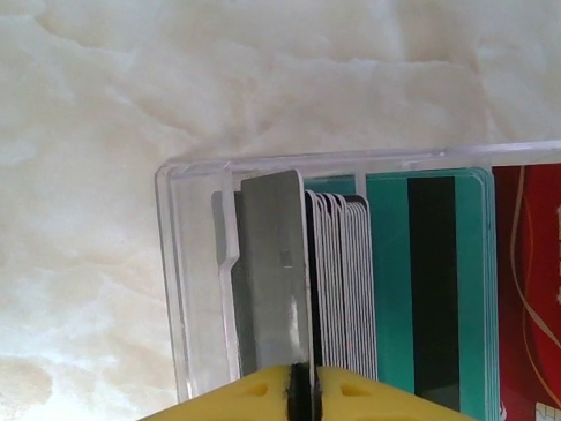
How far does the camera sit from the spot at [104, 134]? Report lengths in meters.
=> Around 0.148 metres.
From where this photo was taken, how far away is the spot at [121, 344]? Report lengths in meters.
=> I'd say 0.153 metres.
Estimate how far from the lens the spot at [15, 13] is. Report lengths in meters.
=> It's 0.141 metres away.
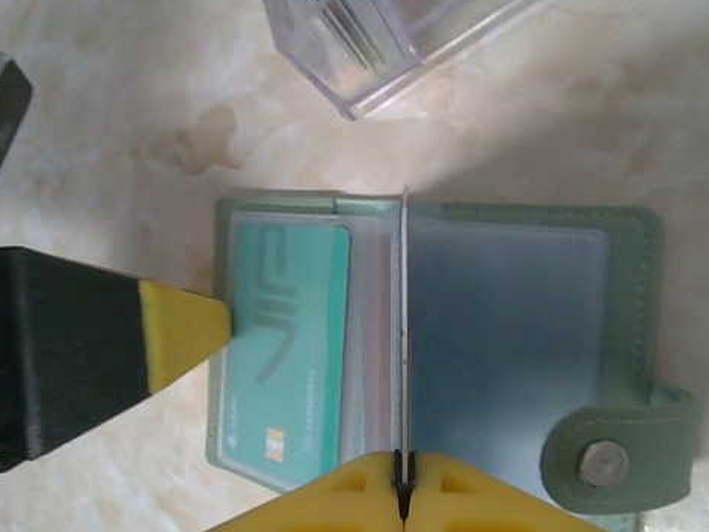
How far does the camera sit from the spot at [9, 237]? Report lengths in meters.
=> Around 0.366 metres.
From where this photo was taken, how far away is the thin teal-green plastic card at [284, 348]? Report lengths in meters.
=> I'd say 0.202 metres.
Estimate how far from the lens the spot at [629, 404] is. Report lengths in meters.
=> It's 0.135 metres away.
